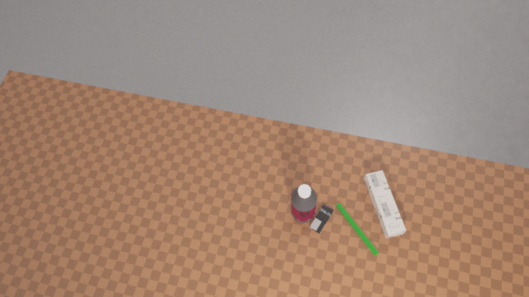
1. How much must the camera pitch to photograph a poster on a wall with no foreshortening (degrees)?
approx. 64°
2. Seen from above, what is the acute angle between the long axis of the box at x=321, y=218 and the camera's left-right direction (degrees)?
approx. 57°
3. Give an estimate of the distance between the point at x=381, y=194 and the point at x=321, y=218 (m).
approx. 0.168 m
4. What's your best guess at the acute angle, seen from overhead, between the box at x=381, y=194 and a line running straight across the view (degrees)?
approx. 76°
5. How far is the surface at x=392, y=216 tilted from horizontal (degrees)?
approx. 0°
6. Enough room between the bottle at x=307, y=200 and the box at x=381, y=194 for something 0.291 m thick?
no
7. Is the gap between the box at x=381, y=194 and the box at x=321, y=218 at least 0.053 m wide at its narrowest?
yes
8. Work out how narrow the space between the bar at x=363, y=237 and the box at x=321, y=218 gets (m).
approx. 0.013 m
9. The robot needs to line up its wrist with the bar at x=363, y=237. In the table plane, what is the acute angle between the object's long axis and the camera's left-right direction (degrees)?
approx. 57°
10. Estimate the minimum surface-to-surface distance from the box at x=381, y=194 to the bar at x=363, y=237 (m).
approx. 0.040 m
